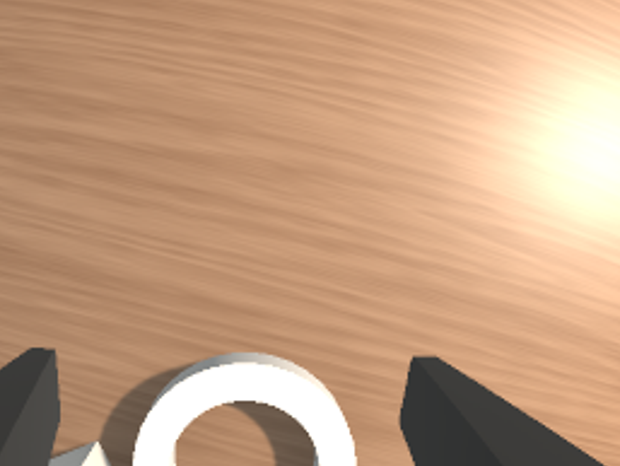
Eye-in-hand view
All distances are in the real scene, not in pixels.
Measured point to point, the spot at pixel x=420, y=329 and the spot at pixel x=370, y=213 are 6.6 centimeters apart.
Measured point to point, the spot at pixel x=230, y=158 and the spot at pixel x=423, y=44 are 11.8 centimeters apart.
The spot at pixel x=423, y=44 lies at roughly 33.5 centimeters from the camera.
